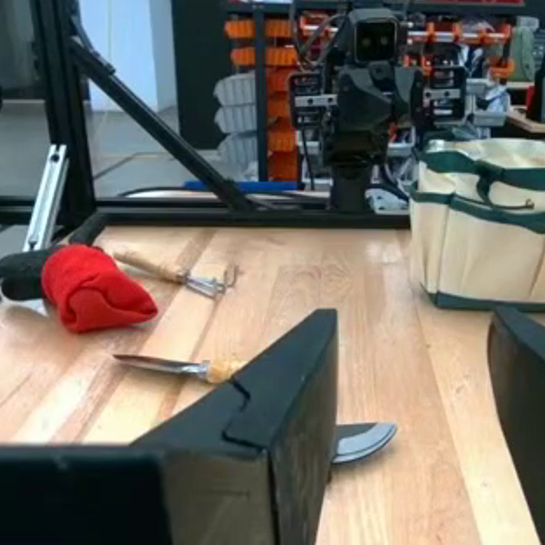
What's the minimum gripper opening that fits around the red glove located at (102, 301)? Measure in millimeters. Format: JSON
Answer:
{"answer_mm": 63}
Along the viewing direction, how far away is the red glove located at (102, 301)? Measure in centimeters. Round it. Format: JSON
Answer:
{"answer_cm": 47}
